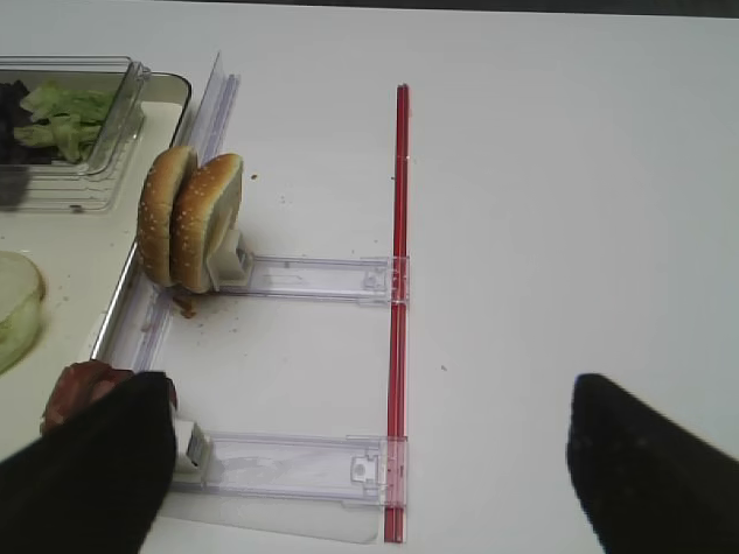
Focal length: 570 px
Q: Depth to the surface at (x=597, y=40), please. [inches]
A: 22.9 in
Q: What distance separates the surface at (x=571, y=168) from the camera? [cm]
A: 47.5 cm
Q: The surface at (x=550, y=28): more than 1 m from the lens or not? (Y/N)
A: N
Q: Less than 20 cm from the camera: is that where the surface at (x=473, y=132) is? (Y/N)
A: N
